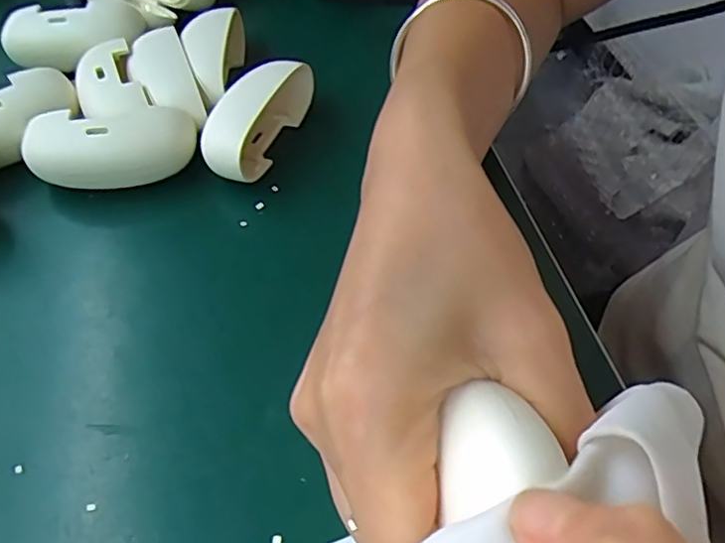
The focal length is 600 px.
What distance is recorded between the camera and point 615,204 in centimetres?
102.4

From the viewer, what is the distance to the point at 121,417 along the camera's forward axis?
0.197 metres

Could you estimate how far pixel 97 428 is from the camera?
0.639 ft

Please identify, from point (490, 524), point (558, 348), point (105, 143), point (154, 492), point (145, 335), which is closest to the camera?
point (490, 524)

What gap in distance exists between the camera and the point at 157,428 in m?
0.194

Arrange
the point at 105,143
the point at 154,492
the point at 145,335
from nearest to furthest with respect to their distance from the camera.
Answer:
the point at 154,492 → the point at 145,335 → the point at 105,143

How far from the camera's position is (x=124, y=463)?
188mm

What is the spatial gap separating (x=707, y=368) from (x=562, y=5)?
0.196 metres

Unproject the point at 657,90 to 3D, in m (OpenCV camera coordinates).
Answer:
(0.459, -0.281, 0.938)

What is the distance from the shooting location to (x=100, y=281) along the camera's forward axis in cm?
23.1

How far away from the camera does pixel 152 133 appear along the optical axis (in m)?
0.252

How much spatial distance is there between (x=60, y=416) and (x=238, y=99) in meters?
0.149

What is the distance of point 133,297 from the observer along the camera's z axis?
22.6 centimetres

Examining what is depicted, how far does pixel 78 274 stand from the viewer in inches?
9.27

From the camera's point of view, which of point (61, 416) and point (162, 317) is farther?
point (162, 317)

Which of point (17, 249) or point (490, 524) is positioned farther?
point (17, 249)

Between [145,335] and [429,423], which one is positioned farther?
[145,335]

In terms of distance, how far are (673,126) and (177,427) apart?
99.2 cm

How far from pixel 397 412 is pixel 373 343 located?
0.051ft

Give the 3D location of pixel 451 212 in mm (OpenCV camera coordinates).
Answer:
(23, -15, 153)

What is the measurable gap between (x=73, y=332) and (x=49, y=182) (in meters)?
0.073

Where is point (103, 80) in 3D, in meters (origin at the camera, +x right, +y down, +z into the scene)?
(-0.112, -0.083, 0.263)

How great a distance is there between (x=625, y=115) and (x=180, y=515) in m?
1.037
